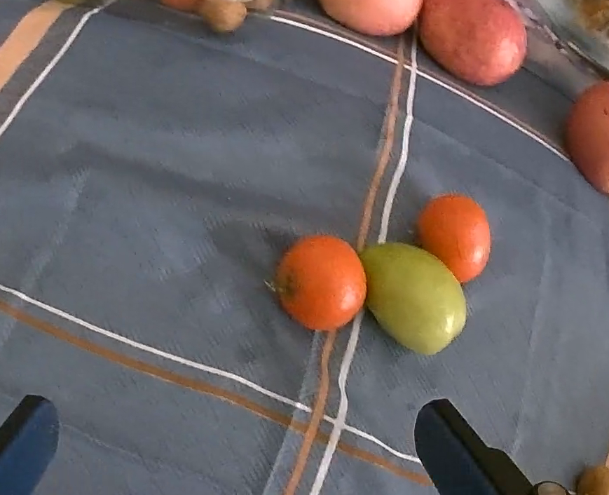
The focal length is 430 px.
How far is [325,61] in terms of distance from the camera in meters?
0.242

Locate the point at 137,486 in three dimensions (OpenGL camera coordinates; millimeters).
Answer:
(-60, -90, -135)

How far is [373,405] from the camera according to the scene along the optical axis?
0.172 meters

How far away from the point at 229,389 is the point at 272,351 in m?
0.023

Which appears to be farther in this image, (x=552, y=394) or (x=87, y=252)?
(x=552, y=394)

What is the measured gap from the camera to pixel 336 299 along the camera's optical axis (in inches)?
6.27

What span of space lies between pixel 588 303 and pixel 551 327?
0.043 m

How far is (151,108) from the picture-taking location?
7.85 inches

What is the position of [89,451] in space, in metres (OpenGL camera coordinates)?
(-0.079, -0.078, -0.135)

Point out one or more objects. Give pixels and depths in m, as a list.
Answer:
- green fruit (415, 299): 0.165 m

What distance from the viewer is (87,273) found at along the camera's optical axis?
0.161 meters

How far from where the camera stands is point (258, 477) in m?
0.149

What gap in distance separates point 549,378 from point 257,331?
16.2cm

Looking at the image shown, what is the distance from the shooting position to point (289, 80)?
0.746 feet

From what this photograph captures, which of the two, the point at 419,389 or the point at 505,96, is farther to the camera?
the point at 505,96

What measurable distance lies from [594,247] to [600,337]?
61 millimetres

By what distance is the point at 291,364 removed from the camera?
0.170 metres

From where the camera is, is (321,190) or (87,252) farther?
(321,190)
